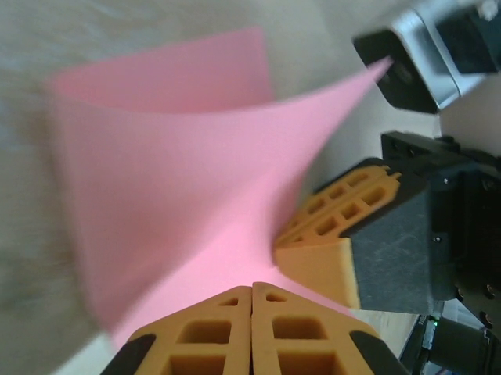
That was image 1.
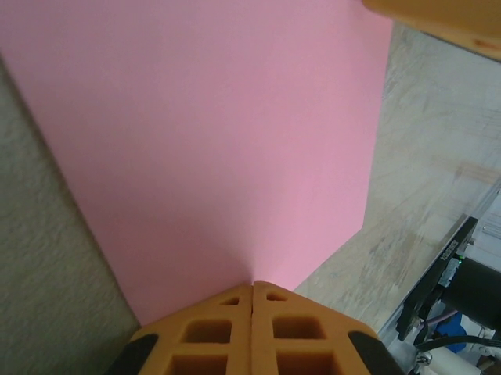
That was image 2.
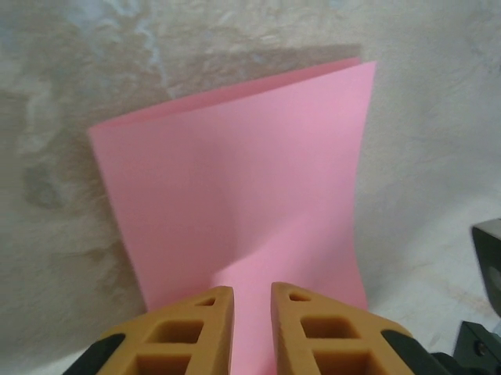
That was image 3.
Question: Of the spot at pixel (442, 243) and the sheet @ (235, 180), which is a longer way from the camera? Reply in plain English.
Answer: Between the spot at pixel (442, 243) and the sheet @ (235, 180), the greater distance from the camera belongs to the spot at pixel (442, 243).

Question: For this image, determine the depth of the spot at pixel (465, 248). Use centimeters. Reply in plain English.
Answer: The z-distance from the camera to the spot at pixel (465, 248) is 26.7 centimetres.

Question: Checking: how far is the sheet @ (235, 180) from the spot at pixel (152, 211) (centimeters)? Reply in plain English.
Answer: The distance separating the sheet @ (235, 180) and the spot at pixel (152, 211) is roughly 2.8 centimetres.

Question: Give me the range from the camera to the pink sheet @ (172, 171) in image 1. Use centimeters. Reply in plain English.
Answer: The pink sheet @ (172, 171) in image 1 lies at roughly 10.0 centimetres from the camera.

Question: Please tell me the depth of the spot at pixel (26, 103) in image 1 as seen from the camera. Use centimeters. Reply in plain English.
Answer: Looking through the camera, the spot at pixel (26, 103) in image 1 is about 6.9 centimetres away.

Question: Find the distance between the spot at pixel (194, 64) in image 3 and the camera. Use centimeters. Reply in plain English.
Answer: Measured from the camera, the spot at pixel (194, 64) in image 3 is 7.8 centimetres away.

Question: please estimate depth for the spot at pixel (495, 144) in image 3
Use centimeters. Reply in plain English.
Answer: The picture puts the spot at pixel (495, 144) in image 3 at a depth of 23.1 centimetres.

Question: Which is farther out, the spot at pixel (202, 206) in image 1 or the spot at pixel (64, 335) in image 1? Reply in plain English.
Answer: Between the spot at pixel (202, 206) in image 1 and the spot at pixel (64, 335) in image 1, the object deeper in the scene is the spot at pixel (202, 206) in image 1.

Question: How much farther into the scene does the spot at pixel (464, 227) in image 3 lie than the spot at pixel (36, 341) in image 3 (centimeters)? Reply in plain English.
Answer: The spot at pixel (464, 227) in image 3 is more remote from the camera than the spot at pixel (36, 341) in image 3 by 17.1 centimetres.

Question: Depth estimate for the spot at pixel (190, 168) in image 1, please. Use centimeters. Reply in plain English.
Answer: The camera sees the spot at pixel (190, 168) in image 1 at a depth of 10.5 centimetres.

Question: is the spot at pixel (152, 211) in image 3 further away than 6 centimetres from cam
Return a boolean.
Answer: true

